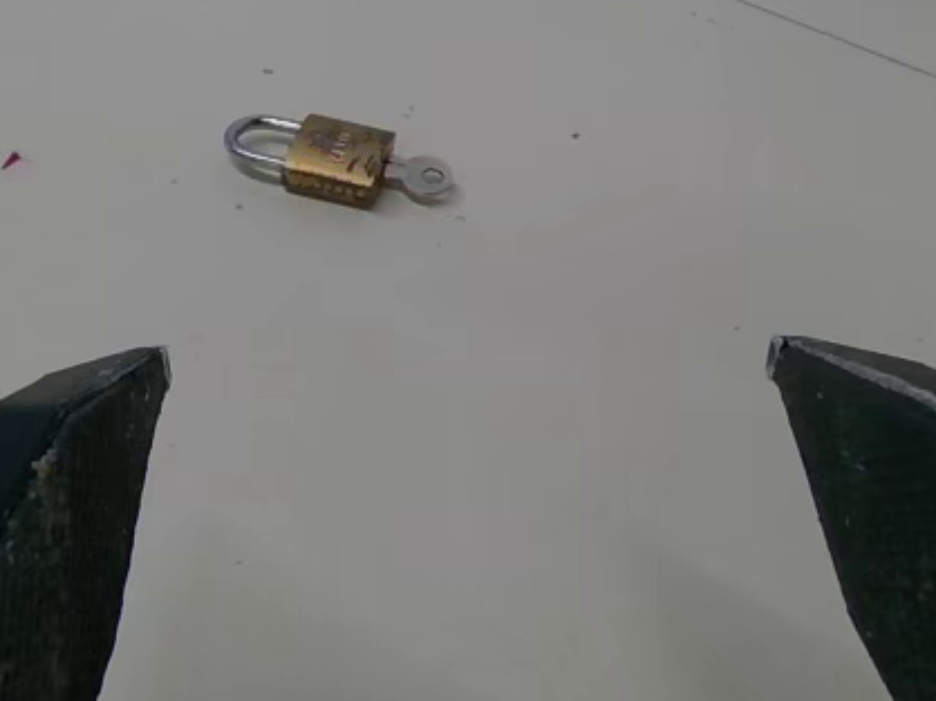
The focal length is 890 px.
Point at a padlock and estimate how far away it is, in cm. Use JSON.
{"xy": [341, 162], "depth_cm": 21.3}
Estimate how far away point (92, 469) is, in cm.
7.9
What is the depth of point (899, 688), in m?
0.077
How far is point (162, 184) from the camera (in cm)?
22.1
